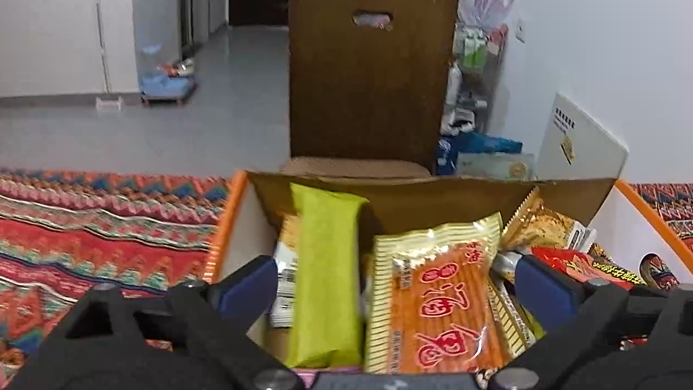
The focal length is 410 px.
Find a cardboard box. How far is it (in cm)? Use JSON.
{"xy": [429, 192], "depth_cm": 31.4}
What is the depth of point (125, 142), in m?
1.797
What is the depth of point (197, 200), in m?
0.356
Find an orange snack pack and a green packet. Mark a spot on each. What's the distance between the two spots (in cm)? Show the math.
Orange snack pack: at (445, 305), depth ≈ 22.6 cm
Green packet: at (324, 278), depth ≈ 24.0 cm
Offset across the image ≈ 7.3 cm
Depth offset = 24.0 - 22.6 = 1.4 cm
Total distance = √(offset across the image² + depth offset²) = √(7.3² + 1.4²) = 7.4 cm
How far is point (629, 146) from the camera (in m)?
0.964
